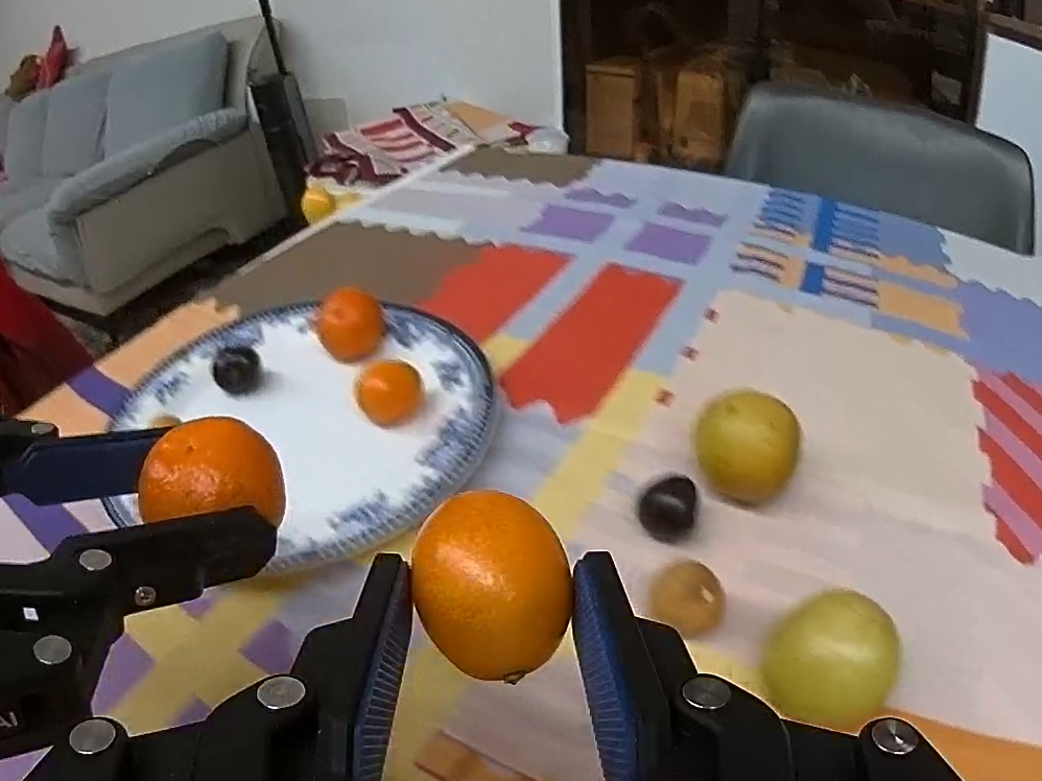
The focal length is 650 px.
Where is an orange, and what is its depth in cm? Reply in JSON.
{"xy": [490, 567], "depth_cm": 11.0}
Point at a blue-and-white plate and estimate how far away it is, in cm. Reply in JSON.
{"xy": [362, 482], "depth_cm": 29.1}
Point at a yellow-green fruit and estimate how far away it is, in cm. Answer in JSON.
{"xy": [744, 430], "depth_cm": 25.0}
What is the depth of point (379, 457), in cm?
30.5
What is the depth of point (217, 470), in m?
0.155
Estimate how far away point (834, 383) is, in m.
0.337
